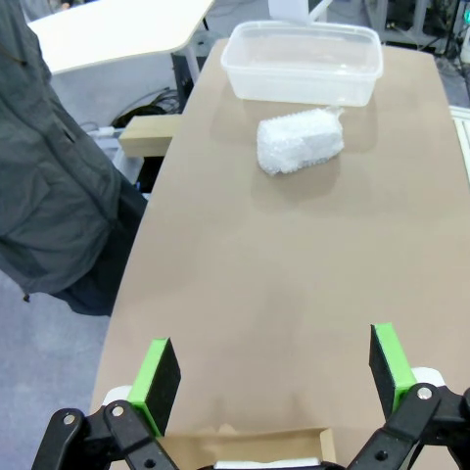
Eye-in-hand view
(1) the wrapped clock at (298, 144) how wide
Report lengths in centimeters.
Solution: 9.6
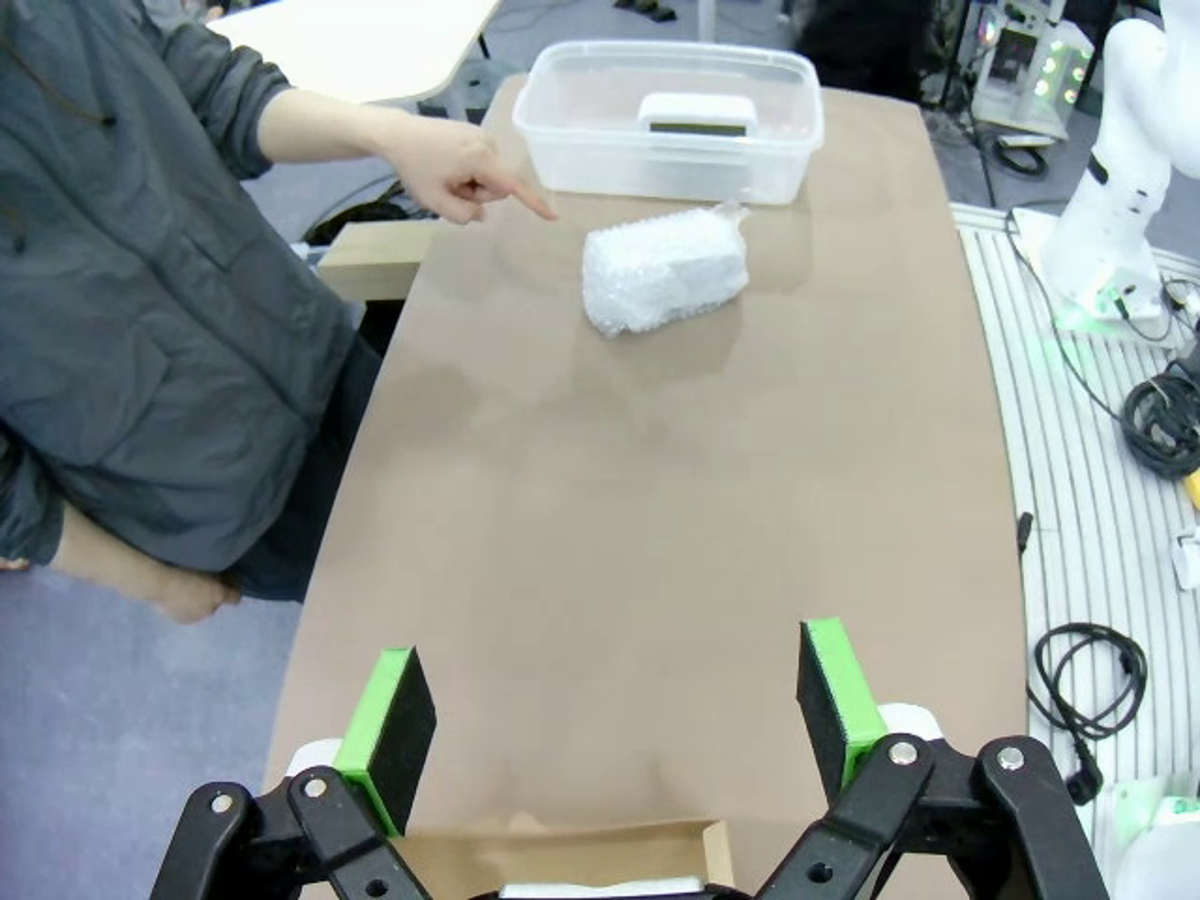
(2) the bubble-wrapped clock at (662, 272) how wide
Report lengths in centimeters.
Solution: 9.6
